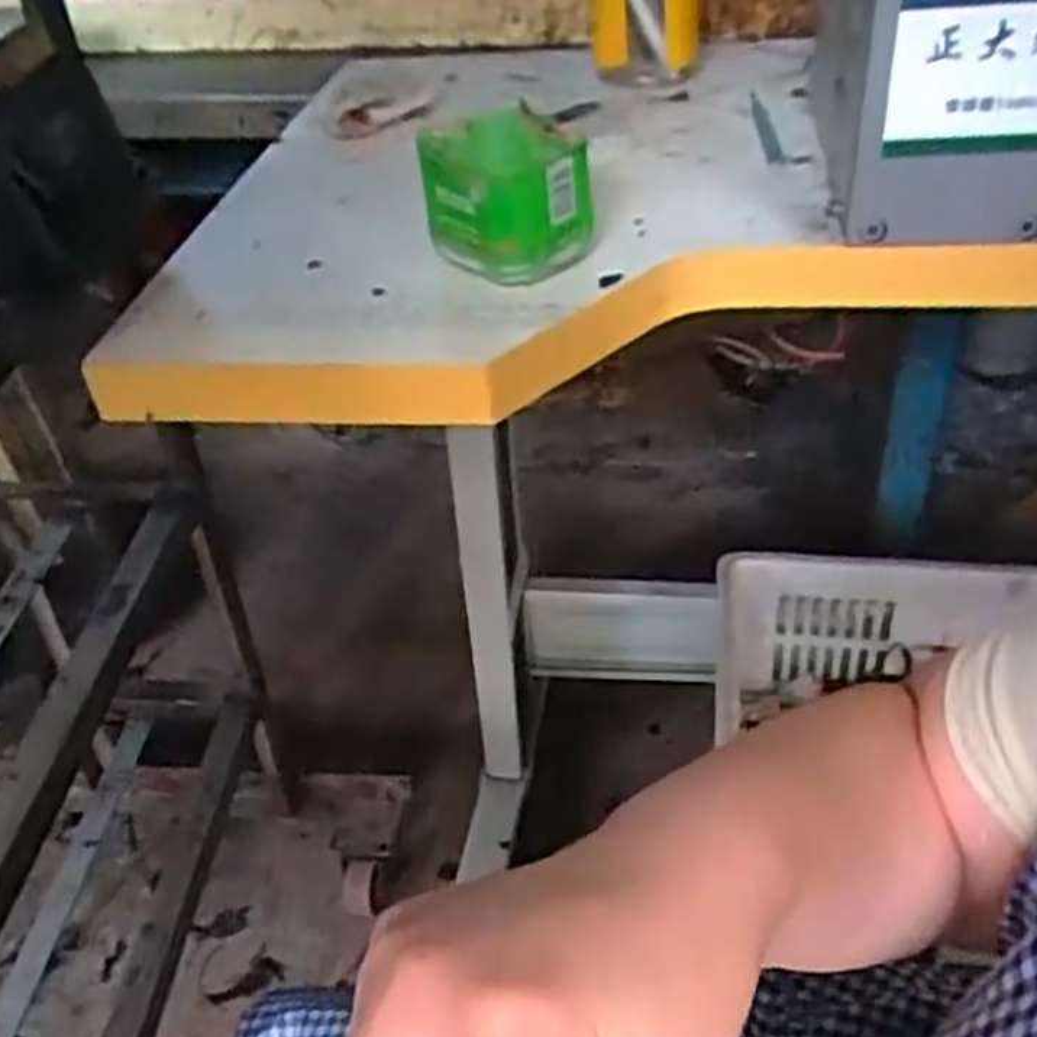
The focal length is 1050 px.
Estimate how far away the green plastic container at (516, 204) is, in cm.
58.2
